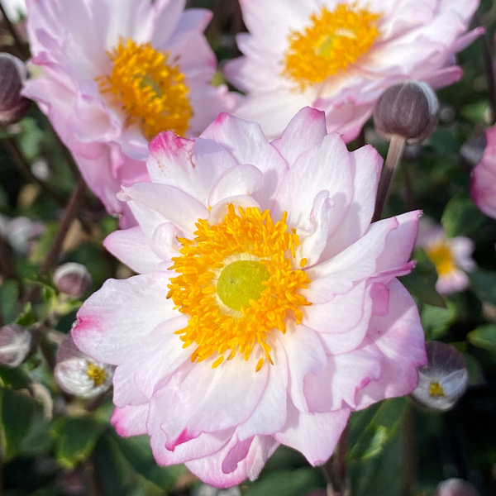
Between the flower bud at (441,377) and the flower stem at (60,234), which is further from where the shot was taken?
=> The flower stem
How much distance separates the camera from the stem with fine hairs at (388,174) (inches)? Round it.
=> 7 in
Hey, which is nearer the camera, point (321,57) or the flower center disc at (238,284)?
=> The flower center disc at (238,284)
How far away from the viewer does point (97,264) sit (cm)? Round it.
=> 25 cm
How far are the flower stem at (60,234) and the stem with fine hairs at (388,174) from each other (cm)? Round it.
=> 8 cm
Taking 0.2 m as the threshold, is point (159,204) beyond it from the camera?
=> No
